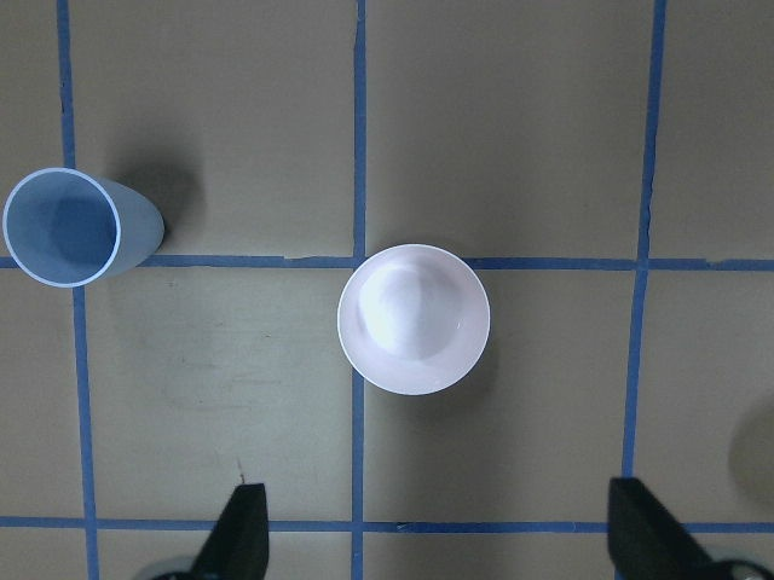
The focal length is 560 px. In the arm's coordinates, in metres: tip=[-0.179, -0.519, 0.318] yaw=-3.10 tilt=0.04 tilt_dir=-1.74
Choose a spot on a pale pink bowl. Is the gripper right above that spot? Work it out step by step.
Pale pink bowl: at (415, 319)
Going straight down, the gripper lands at: (405, 331)
Error right in the image ≈ 0.008 m
Error up in the image ≈ 0.011 m
Image right, in the arm's axes = (cos(yaw), sin(yaw)) = (cos(-3.10), sin(-3.10)) = (-0.999, -0.042)
Image up, in the arm's axes = (-sin(yaw), cos(yaw)) = (0.042, -0.999)
Move = error right × image right + error up × image up = 0.008 × (-0.999, -0.042) + 0.011 × (0.042, -0.999) = (-0.008, -0.011) m
Goal = tip + move = (-0.179, -0.519) + (-0.008, -0.011) = (-0.187, -0.530) m
Length of the move = √((-0.008)² + (-0.011)²) = 0.014 m
Lined up (within 0.02 m)? 0.014 < 0.02, so yes
